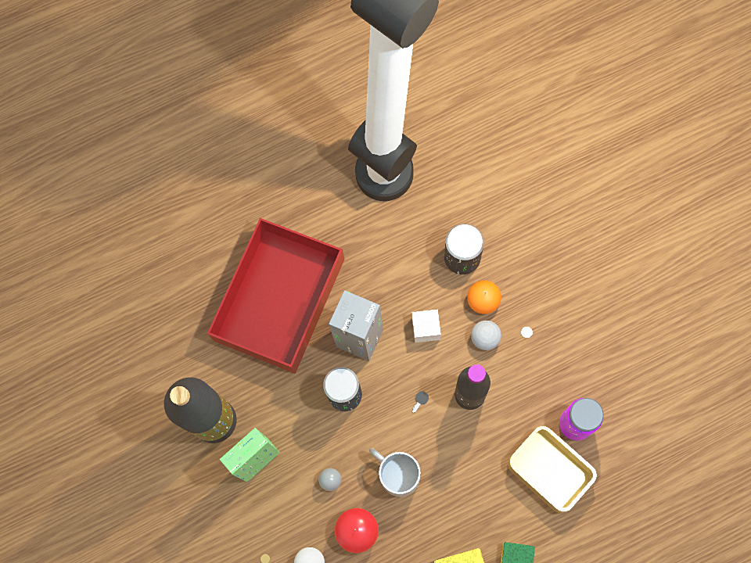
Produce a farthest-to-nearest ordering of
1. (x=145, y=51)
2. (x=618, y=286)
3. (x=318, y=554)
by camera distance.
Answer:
1. (x=145, y=51)
2. (x=618, y=286)
3. (x=318, y=554)

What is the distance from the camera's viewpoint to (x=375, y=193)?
2080mm

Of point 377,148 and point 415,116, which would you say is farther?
point 415,116

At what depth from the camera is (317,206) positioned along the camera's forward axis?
2113 millimetres

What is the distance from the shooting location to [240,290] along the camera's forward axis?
6.785ft

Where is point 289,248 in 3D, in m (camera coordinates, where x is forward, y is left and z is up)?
(2.088, 0.174, 0.068)

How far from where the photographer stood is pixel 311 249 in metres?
2.086

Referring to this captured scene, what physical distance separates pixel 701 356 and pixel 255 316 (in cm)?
88.1

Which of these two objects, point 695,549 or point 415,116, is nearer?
point 695,549

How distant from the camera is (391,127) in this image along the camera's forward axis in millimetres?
1847

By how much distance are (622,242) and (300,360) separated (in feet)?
2.261

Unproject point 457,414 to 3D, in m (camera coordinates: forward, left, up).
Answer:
(1.988, -0.158, -0.257)

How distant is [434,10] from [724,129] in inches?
33.58

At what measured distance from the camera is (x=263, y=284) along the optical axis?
2.070 m

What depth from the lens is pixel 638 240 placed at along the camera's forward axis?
2068mm

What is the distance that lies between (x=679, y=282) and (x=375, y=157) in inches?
25.82

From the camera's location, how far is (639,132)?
2.131 meters
